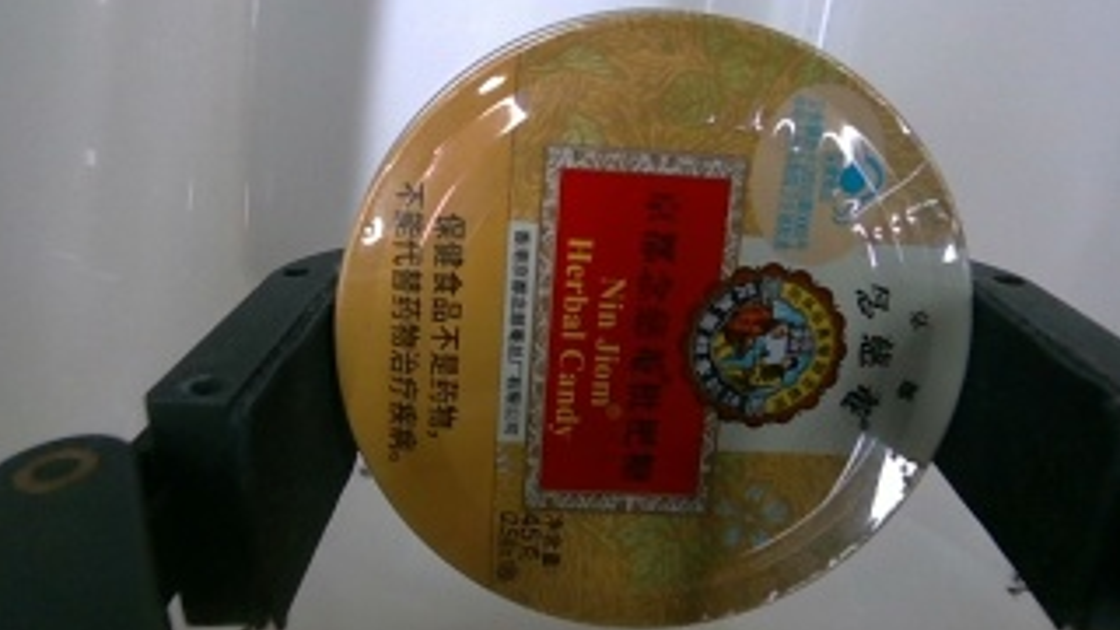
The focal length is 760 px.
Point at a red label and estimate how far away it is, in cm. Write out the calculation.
Location: (638, 250)
Edges: (624, 493), (645, 175)
Apparent size = √((645 − 624)² + (493 − 175)²) = 319 px
Actual size ≈ 3.4 cm
Distance = focal length × actual size ÷ apparent size = 760 × 3.4 ÷ 319 = 8.1 cm
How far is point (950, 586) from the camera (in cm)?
27.4
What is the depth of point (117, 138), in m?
0.19
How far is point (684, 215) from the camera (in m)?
0.08
